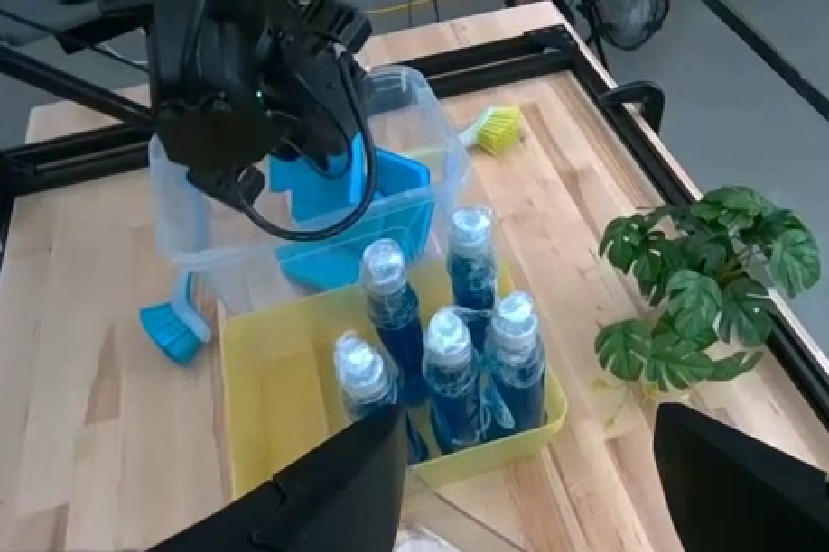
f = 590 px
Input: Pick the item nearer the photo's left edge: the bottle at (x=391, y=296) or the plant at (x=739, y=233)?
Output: the bottle
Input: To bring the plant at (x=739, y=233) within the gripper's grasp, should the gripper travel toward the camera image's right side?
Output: yes
